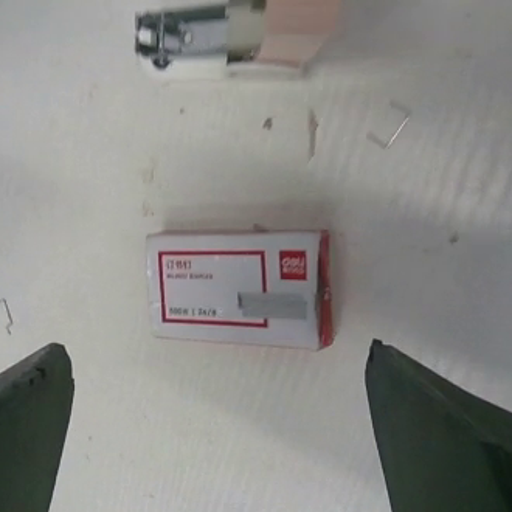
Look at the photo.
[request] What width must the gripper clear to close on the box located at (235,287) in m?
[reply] 0.038 m
